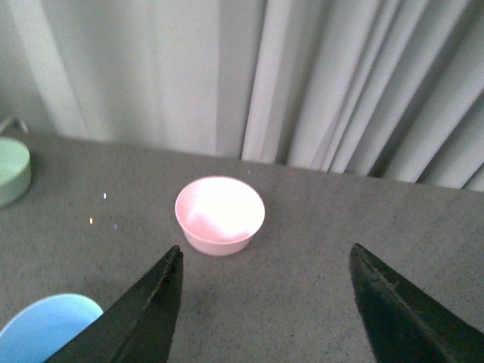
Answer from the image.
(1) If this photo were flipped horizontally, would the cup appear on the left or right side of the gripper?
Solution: right
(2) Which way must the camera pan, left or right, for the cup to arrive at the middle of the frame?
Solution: left
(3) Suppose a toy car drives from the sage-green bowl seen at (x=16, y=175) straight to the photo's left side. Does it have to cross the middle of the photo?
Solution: no
